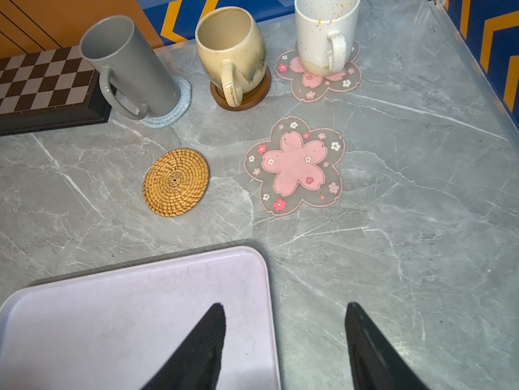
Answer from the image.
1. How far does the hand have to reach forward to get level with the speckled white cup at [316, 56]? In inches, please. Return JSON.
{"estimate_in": 12.6}
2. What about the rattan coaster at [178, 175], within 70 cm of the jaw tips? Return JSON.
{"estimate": true}
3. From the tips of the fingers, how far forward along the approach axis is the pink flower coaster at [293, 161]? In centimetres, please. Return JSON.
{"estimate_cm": 25.2}
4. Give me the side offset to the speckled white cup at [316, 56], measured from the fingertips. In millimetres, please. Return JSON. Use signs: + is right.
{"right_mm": 45}
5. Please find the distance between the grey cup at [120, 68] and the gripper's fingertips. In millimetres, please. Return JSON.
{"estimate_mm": 367}
